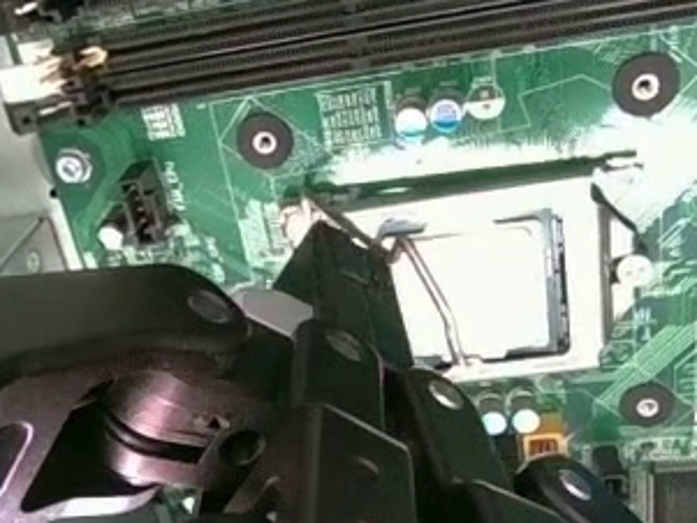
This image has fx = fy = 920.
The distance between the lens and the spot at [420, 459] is 0.115 m.
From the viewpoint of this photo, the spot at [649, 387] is 0.215 m away.
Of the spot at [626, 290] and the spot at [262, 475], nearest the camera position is the spot at [262, 475].
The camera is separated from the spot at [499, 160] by 0.195 m.
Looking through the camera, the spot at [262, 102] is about 0.194 m away.
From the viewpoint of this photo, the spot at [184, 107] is 0.196 m away.
